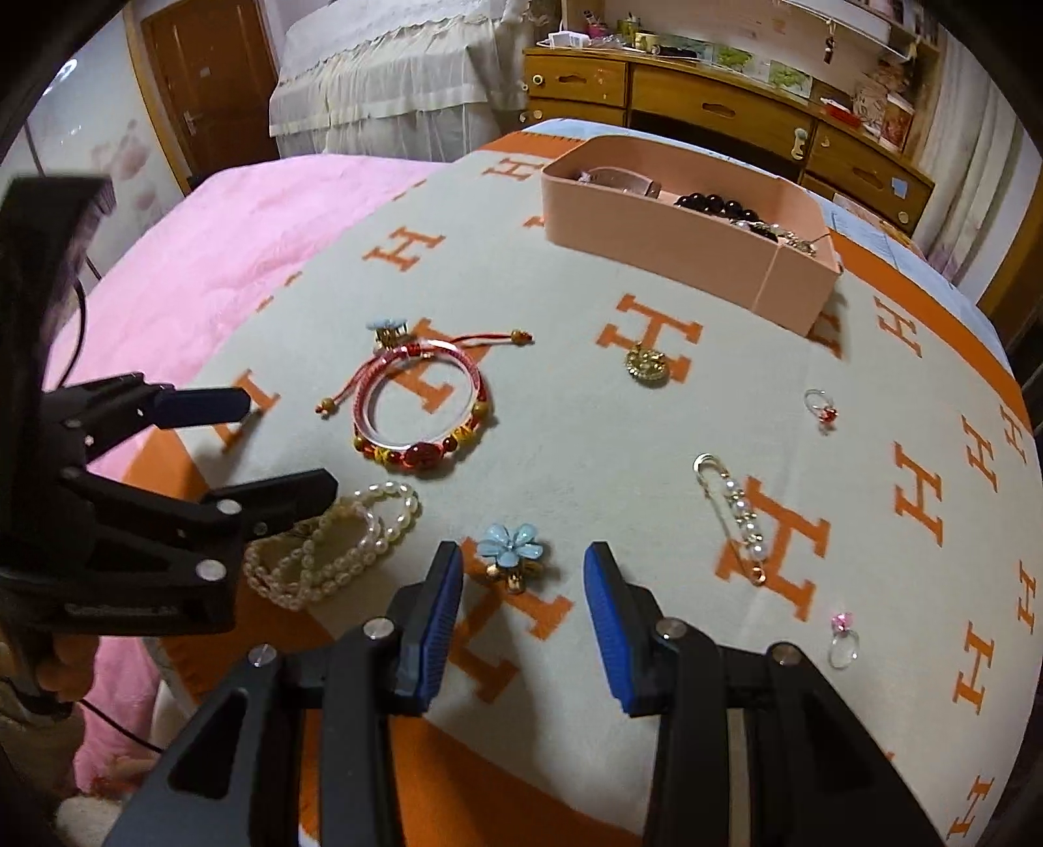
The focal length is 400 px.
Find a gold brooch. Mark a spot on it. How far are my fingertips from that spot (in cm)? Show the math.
Where the fingertips would meet: at (526, 558), depth ~ 12.9 cm
Gold brooch: at (650, 365), depth ~ 16.8 cm
Forward = object depth - fingertip depth = 16.8 - 12.9 = 3.9 cm
Right of the fingertips ~ 5.5 cm
Down from the fingertips ~ -7.3 cm
Distance = sqrt(forward**2 + right**2 + down**2) = sqrt(3.9**2 + 5.5**2 + (-7.3)**2) = 9.9 cm
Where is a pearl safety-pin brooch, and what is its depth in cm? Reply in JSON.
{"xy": [751, 551], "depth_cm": 12.7}
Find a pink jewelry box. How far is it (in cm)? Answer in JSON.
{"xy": [701, 251], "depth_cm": 17.9}
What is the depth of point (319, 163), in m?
0.710
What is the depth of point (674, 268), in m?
0.197
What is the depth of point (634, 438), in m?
0.155
